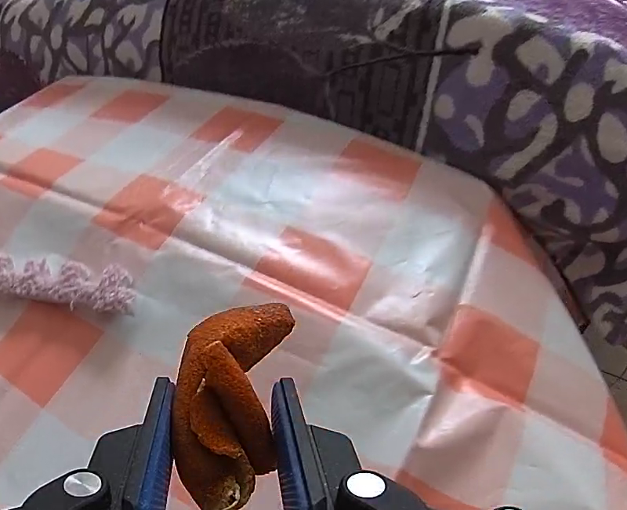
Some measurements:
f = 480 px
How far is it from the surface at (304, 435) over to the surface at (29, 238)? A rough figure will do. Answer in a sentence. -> The Euclidean distance from the surface at (304, 435) to the surface at (29, 238) measures 275mm.
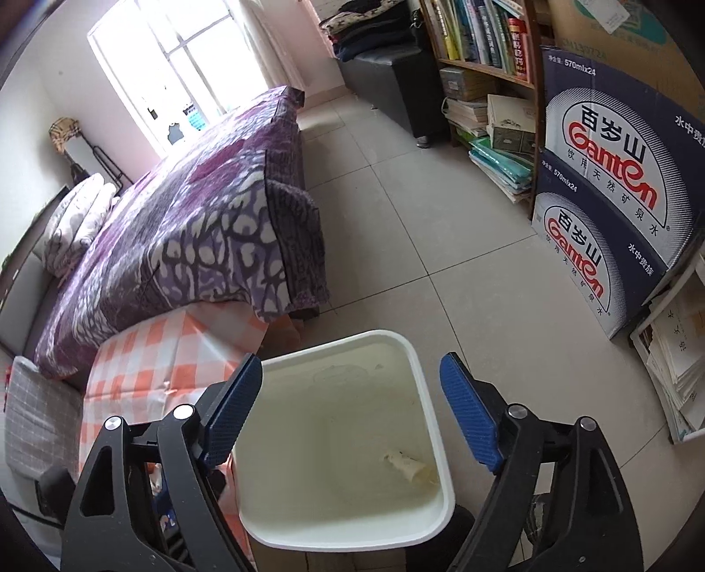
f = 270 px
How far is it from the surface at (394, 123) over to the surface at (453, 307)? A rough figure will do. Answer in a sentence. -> The Euclidean distance from the surface at (394, 123) to the surface at (453, 307) measures 1080mm.
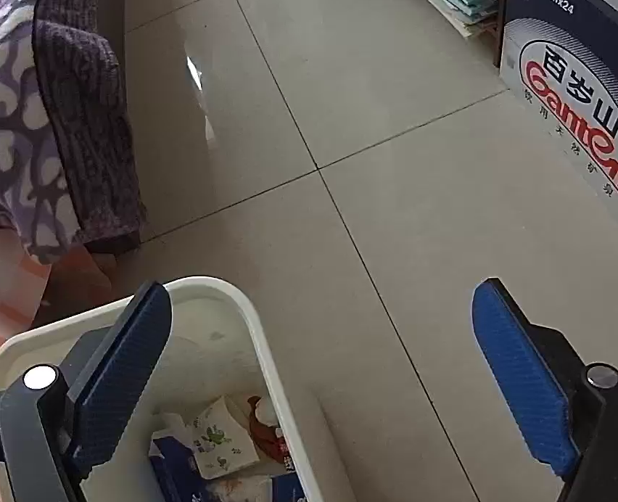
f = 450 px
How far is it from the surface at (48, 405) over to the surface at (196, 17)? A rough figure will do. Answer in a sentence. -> The Euclidean distance from the surface at (48, 405) to the surface at (196, 17) measures 970mm.
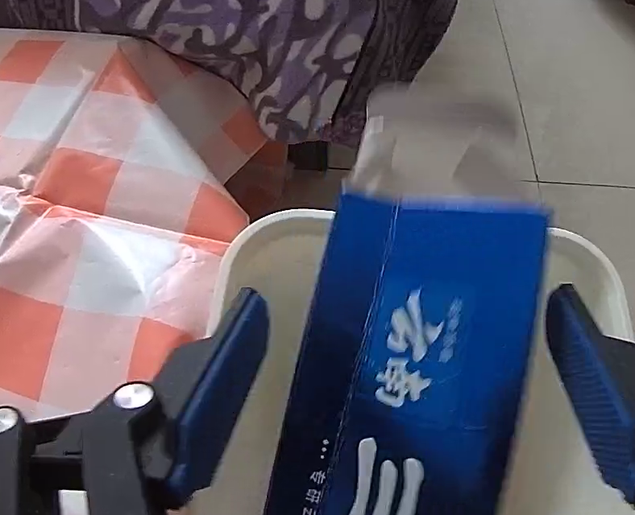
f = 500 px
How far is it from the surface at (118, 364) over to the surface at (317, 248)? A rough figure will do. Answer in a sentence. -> The Euclidean distance from the surface at (118, 364) to the surface at (317, 248) measures 130mm.
